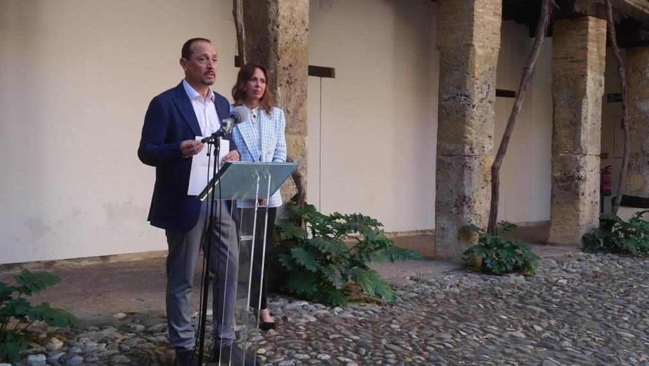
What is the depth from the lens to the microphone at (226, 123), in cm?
311.7
